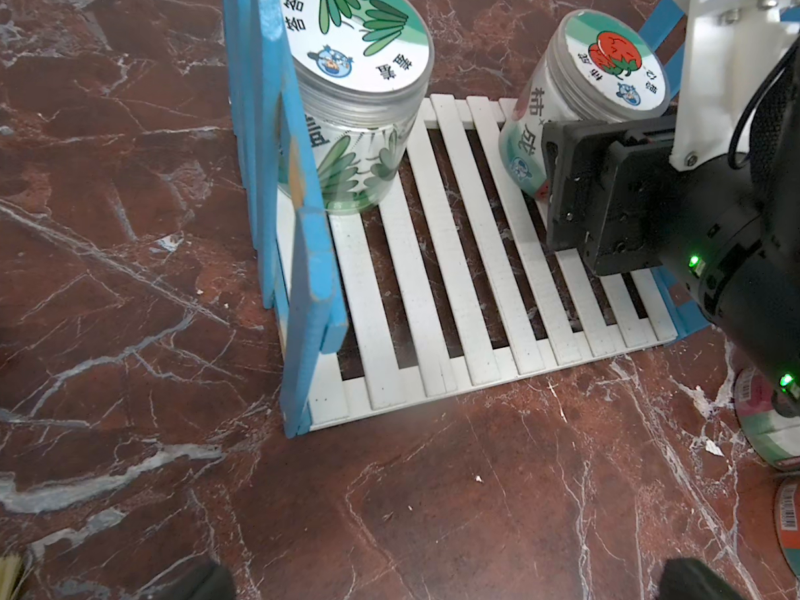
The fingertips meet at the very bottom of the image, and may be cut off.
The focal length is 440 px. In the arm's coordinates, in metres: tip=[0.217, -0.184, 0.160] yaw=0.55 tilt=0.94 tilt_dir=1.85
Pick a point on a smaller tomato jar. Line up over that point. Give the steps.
Smaller tomato jar: pixel (600, 74)
Going straight down, the gripper lands at: (342, 562)
Error right in the image ≈ 0.114 m
Error up in the image ≈ 0.248 m
Image right, in the arm's axes = (cos(yaw), sin(yaw)) = (cos(0.55), sin(0.55)) = (0.853, 0.523)
Image up, in the arm's axes = (-sin(yaw), cos(yaw)) = (-0.523, 0.853)
Move = error right × image right + error up × image up = 0.114 × (0.853, 0.523) + 0.248 × (-0.523, 0.853) = (-0.032, 0.271) m
Target = tip + move = (0.217, -0.184) + (-0.032, 0.271) = (0.185, 0.087) m
Length of the move = √((-0.032)² + 0.271²) = 0.273 m
Lined up before the move (within 0.02 m)? 0.273 ≥ 0.02, so no
